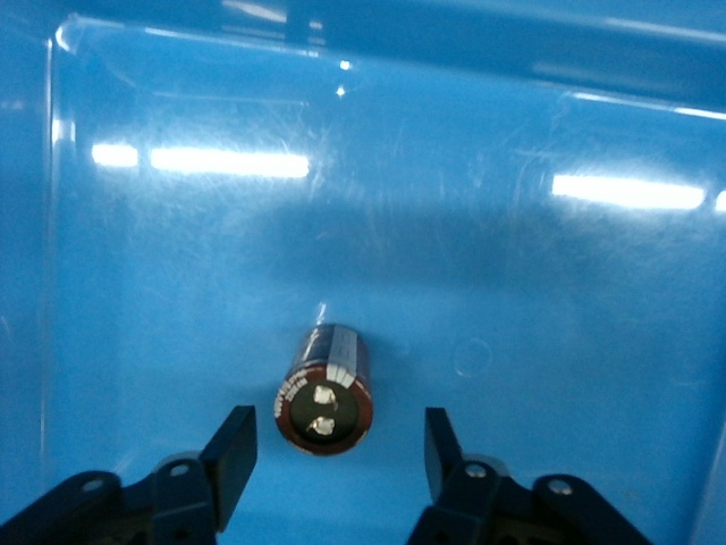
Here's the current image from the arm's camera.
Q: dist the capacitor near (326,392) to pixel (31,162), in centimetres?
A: I'd say 13.7 centimetres.
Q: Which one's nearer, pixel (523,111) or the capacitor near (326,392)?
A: The capacitor near (326,392) is in front.
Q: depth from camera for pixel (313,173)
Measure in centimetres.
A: About 16.7 centimetres.
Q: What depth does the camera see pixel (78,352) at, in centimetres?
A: The camera is 17.6 centimetres from pixel (78,352).
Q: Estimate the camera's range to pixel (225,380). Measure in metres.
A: 0.180 metres.
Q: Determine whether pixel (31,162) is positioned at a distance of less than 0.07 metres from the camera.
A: no
